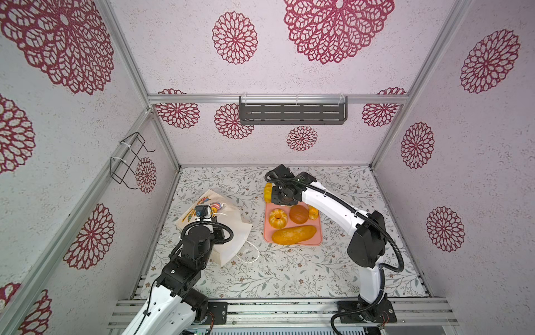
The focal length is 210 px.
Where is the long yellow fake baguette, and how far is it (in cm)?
(289, 236), 89.6 cm
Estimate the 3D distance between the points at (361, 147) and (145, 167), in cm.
114.5
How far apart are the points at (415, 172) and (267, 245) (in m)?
0.755
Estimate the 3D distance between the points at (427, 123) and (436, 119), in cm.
5.2
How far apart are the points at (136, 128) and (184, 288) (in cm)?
69.7
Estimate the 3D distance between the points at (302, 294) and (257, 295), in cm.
17.4
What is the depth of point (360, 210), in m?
0.532
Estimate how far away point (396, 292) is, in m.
0.806
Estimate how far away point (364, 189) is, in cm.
113.1
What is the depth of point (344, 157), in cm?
125.5
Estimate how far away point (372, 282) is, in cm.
58.8
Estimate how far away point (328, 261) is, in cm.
88.5
